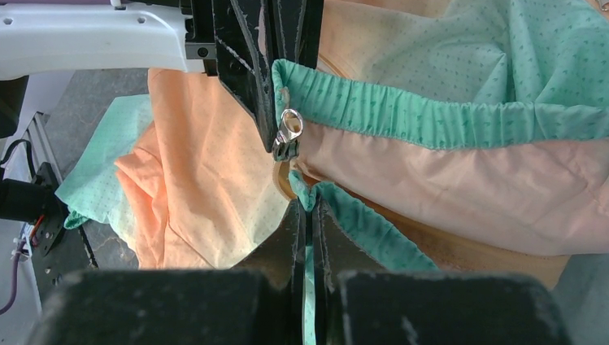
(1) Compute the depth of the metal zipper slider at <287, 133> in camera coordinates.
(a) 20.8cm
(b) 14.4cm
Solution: (b) 14.4cm
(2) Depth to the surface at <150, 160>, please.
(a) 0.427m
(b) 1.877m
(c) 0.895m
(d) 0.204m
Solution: (a) 0.427m
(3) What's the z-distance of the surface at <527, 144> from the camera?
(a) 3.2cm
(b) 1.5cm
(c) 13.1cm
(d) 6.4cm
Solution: (c) 13.1cm
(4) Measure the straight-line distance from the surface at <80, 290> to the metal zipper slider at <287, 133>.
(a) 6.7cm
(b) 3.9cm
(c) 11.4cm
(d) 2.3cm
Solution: (c) 11.4cm
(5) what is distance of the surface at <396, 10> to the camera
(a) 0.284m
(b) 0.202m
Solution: (a) 0.284m
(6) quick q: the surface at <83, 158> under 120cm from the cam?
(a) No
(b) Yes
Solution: (b) Yes
